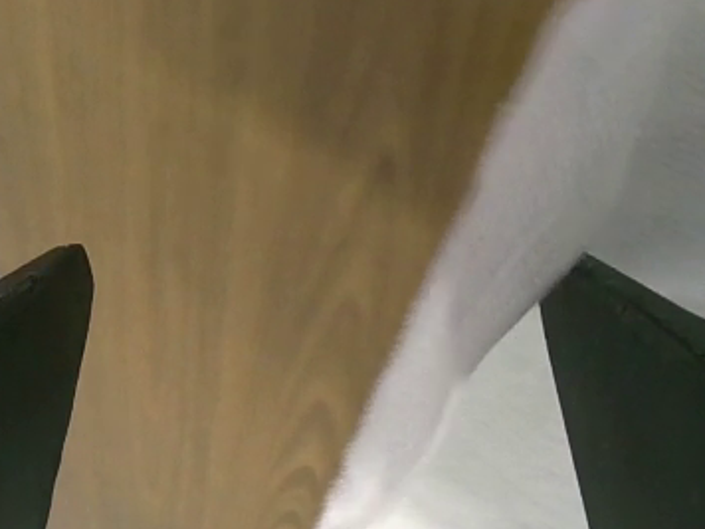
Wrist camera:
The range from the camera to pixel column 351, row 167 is 0.198 metres.
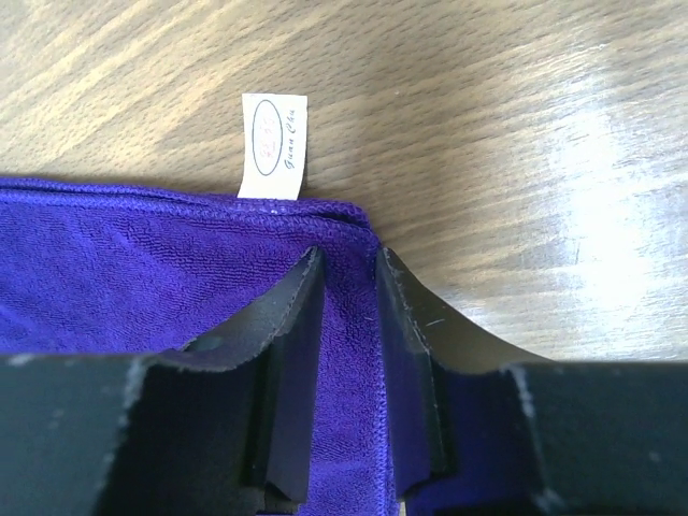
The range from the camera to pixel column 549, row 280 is 0.134 metres.
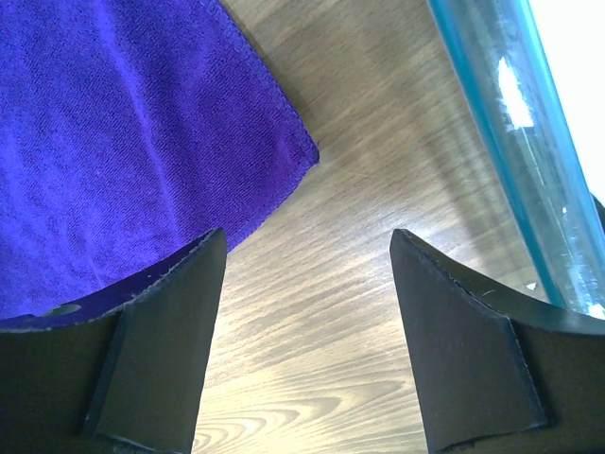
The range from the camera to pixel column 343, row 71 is 0.152 metres.
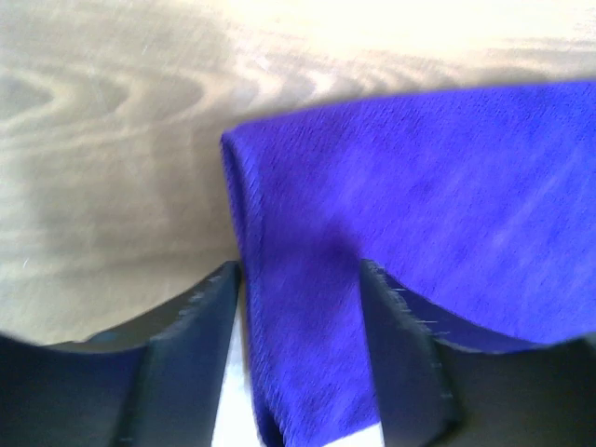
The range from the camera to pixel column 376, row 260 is 0.159 metres.
